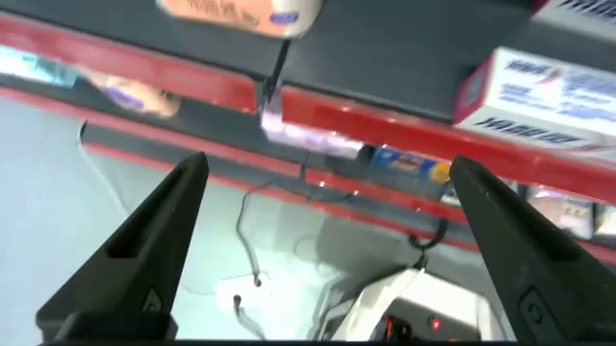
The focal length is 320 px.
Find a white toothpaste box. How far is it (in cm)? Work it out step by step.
Position in the image: (549, 96)
Edge pixels: (533, 145), (553, 58)
Span in the image = √((553 - 533)² + (145 - 58)²) = 89 px
Real span ≈ 6.4 cm
Depth = focal length · real span / span in the image = 320 · 6.4 / 89 = 23.0 cm
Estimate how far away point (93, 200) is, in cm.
119.6
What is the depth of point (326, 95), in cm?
28.7
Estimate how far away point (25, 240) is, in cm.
120.8
